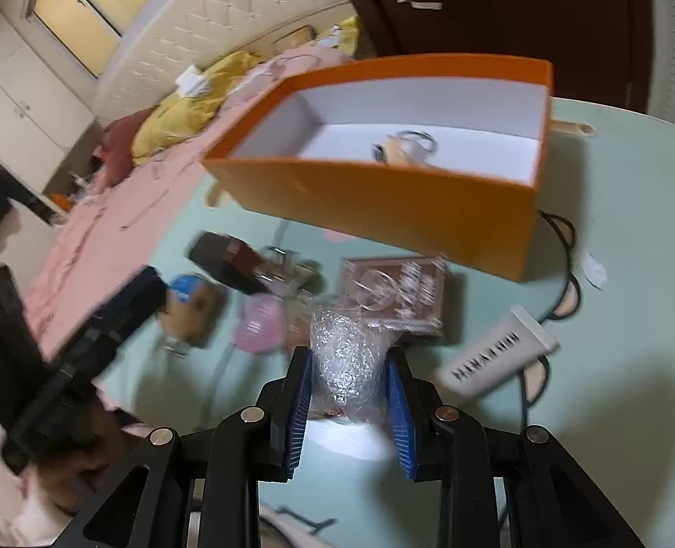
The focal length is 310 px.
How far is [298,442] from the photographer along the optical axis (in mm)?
78

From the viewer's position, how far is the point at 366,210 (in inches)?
6.19

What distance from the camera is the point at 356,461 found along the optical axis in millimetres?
125

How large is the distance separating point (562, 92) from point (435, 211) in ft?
2.819

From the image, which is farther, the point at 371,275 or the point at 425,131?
the point at 425,131

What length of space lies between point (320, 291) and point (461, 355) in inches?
3.63

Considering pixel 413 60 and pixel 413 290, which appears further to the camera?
pixel 413 60

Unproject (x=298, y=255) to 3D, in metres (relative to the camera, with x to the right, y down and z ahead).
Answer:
(-0.027, -0.013, 0.209)

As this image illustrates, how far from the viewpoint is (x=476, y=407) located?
4.57 inches

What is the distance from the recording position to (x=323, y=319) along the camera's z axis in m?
0.131

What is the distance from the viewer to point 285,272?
18.7 cm

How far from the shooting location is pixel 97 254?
2.597ft

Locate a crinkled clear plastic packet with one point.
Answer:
(346, 359)

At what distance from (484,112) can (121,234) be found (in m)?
0.910

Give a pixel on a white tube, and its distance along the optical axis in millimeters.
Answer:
(495, 356), 121 millimeters

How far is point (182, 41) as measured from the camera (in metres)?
0.792

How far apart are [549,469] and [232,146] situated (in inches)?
10.96

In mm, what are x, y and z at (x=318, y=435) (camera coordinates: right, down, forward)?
(-10, 82, 139)

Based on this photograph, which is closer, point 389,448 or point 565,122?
point 389,448
